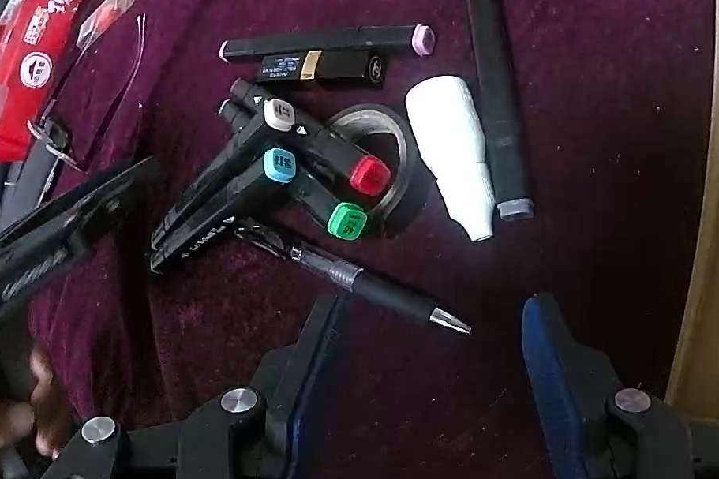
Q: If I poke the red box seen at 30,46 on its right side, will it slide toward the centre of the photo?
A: No.
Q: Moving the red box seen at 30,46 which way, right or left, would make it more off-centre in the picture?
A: Left.
